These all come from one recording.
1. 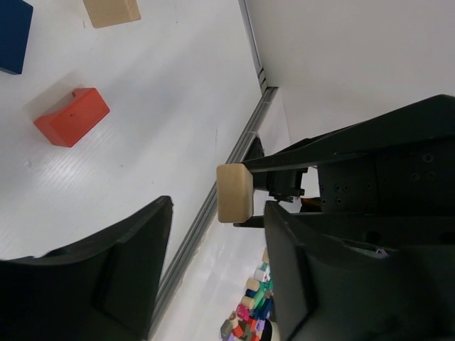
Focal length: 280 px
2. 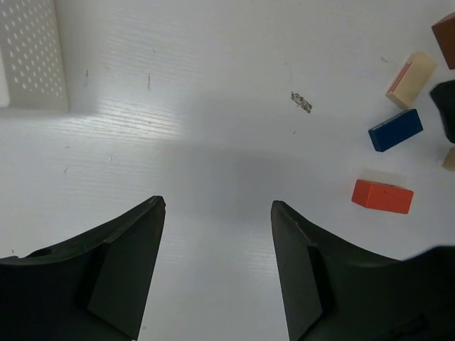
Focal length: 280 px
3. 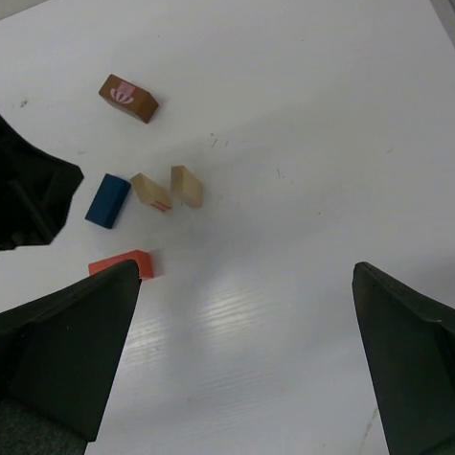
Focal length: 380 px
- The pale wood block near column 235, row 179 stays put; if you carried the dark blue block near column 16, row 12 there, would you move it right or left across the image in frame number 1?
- right
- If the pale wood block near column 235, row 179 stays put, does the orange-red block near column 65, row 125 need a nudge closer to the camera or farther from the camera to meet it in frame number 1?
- closer
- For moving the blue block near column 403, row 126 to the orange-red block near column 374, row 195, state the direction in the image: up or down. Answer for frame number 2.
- down
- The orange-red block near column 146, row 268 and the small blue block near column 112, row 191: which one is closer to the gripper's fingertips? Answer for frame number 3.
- the orange-red block
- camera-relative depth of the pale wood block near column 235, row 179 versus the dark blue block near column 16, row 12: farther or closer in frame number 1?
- closer
